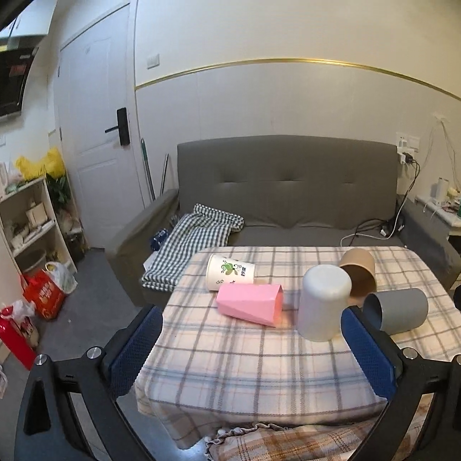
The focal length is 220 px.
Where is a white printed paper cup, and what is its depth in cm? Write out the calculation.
Pixel: (222, 271)
Endpoints: (206, 272), (253, 275)
Span in the image = √((253 - 206)² + (275 - 272)²) = 47 px
Physical span ≈ 8.2 cm
Depth = focal length · physical span / span in the image = 220 · 8.2 / 47 = 38.4 cm
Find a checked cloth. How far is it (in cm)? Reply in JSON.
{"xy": [214, 371], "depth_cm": 26.2}
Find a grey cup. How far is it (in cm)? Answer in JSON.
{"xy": [394, 311], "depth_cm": 25.2}
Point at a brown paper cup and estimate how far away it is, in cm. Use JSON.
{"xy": [357, 261], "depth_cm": 32.3}
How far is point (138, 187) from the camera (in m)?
1.277
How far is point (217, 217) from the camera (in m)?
1.059
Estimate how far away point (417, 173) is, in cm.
95.9
